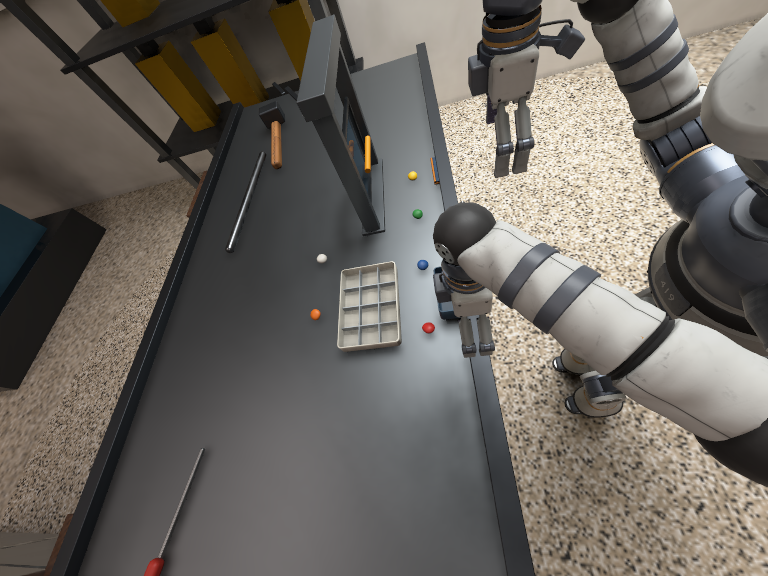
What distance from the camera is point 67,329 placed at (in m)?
2.342

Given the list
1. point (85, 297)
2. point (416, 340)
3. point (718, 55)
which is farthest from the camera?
point (85, 297)

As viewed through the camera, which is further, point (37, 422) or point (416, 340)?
point (37, 422)

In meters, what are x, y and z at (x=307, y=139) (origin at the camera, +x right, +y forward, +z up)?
(-0.312, 1.220, 0.605)

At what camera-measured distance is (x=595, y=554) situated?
103.4 cm

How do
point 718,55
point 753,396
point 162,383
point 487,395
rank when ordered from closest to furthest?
point 753,396 < point 487,395 < point 162,383 < point 718,55

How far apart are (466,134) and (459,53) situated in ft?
1.810

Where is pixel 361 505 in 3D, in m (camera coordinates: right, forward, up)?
(-0.043, 0.569, -0.413)

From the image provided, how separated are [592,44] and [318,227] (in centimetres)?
255.8

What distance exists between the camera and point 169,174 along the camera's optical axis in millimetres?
2970

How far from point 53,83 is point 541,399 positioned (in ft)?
12.658

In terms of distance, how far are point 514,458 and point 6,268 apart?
12.154ft

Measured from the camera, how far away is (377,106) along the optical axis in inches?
47.36

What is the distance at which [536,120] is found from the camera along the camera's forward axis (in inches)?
82.82

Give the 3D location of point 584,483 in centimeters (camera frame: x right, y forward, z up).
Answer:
(75.6, 112.9, -73.7)

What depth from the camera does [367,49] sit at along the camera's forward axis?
211.0 centimetres

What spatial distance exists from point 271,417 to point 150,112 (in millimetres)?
2959

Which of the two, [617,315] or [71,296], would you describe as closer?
[617,315]

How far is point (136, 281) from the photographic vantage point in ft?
7.889

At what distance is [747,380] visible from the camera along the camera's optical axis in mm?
193

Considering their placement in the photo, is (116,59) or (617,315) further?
(116,59)

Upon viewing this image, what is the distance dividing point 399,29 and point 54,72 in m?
2.512

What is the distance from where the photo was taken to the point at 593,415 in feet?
3.769
